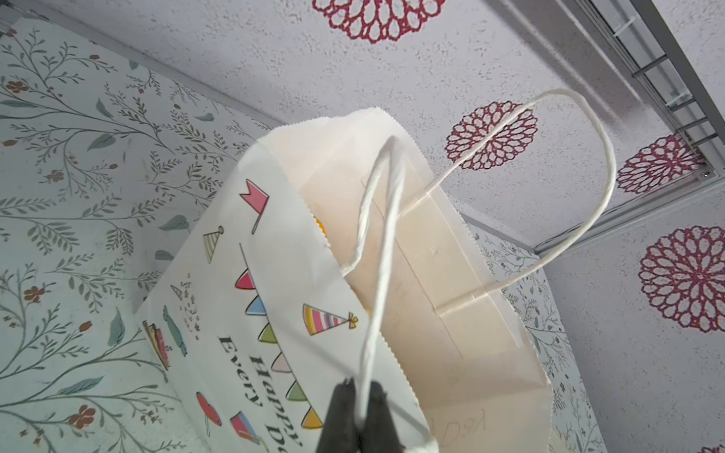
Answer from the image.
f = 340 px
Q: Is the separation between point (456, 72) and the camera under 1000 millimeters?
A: Yes.
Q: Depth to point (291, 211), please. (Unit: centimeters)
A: Approx. 14.8 centimeters.
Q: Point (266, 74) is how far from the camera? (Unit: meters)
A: Approx. 0.519 meters.
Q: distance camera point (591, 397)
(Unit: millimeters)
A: Approx. 836 millimeters.
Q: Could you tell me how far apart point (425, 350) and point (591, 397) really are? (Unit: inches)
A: Approx. 31.5 inches.
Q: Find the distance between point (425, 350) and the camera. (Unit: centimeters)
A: Approx. 27.8 centimeters.
